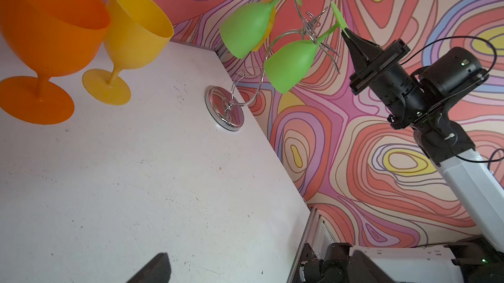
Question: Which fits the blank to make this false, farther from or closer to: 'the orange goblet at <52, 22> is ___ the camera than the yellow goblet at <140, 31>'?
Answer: Farther from.

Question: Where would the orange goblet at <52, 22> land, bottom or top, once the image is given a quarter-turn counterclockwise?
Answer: Bottom.

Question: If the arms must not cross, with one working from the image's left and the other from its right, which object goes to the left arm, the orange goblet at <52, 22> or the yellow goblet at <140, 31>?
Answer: The orange goblet.

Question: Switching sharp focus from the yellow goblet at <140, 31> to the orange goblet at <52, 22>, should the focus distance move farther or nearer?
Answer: Nearer.

